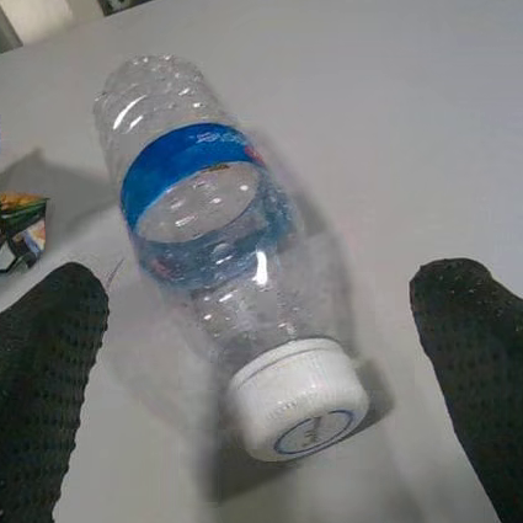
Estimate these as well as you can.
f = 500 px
The white cap at (298,399) — depth? Reply in plain English.
Roughly 4.3 inches from the viewpoint.
The bottle at (215,233) — depth? Reply in plain English.
Roughly 5.6 inches from the viewpoint.
the white cap at (298,399) how wide
Reply in plain English.
About 1.2 inches across.
